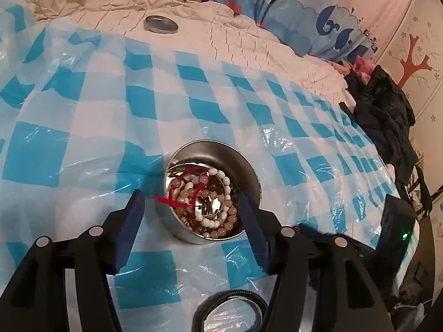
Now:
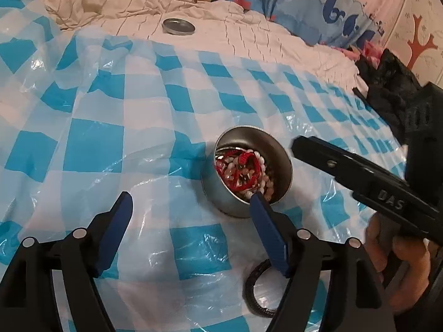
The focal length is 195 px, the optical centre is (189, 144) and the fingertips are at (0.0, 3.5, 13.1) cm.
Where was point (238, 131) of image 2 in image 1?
[202, 144]
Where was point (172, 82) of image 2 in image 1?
[137, 84]
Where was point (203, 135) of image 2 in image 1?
[162, 146]
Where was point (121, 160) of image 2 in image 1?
[58, 174]
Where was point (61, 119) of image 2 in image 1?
[14, 119]
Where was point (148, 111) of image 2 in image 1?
[100, 117]
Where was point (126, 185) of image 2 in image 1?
[64, 201]
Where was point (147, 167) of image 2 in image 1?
[89, 182]
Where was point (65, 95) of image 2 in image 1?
[25, 91]
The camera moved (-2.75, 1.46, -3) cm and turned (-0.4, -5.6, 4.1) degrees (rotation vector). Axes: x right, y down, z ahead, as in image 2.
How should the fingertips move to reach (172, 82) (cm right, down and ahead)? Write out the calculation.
Match in image 1: (137, 84)
Lens distortion: too large to triangulate
Estimated depth ≈ 30.5 cm
Right of the camera ≈ -2.9 cm
Down from the camera ≈ -10.1 cm
From the fingertips = (right, down, depth) - fingertips = (-2.9, -10.1, 30.5) - (0.0, 3.5, 13.1) = (-2.9, -13.6, 17.4) cm
Would closing now pinch that exact spot? no
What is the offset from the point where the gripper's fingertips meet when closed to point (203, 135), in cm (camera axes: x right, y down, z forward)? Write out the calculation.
Match in image 1: (162, 146)
Lens distortion: small
Corrected for the turn = (162, 146) rotated by (0.4, 5.6, -4.1) degrees = (181, 146)
Shift in x = 181 - 203 = -22 px
Pixels from centre = 181 - 189 = -8 px
Depth = (focal length · move right - pixels from centre · move ahead) / shift = (195 · (-2.75) - (-8) · (-3)) / (-22) = (-536.25 - 24) / (-22) = -560.25 / (-22) = 25.5 cm
Right of the camera = (x - centre x) · depth / focal length = (203 - 189) · 25.5 / 195 = 1.8 cm
Down from the camera = (y - centre y) · depth / focal length = (135 - 144) · 25.5 / 195 = -1.2 cm
From the fingertips = (right, down, depth) - fingertips = (1.8, -1.2, 25.5) - (0.0, 3.5, 13.1) = (1.8, -4.7, 12.4) cm
Would closing now pinch that exact spot? no
